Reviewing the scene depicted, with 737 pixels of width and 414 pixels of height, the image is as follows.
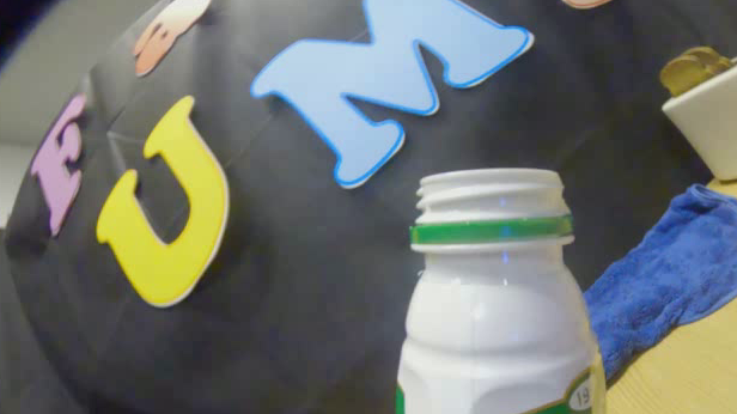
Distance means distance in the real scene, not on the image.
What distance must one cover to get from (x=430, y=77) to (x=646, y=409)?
0.57 m

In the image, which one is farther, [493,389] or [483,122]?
[483,122]

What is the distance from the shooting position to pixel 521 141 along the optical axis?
20.64 inches

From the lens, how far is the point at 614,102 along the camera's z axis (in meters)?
0.49

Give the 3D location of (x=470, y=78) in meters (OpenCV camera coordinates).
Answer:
(0.139, -0.229, 0.542)

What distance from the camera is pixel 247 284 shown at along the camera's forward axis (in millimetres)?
632

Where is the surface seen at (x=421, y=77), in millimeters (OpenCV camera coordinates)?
(67, -232, 564)

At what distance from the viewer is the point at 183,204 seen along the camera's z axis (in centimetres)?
67.4

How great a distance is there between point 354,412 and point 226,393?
10.84 inches

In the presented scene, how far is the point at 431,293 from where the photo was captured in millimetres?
88

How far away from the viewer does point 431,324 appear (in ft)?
0.28

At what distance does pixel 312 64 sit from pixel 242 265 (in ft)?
1.31

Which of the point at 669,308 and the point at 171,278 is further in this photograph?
the point at 171,278

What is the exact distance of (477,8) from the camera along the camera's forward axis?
55.8 centimetres

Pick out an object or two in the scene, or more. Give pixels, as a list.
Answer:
- white water bottle (499, 382)

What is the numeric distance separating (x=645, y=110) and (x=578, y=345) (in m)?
0.59

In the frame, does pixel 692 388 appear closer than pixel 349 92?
Yes

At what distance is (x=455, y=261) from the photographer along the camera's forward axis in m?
0.08
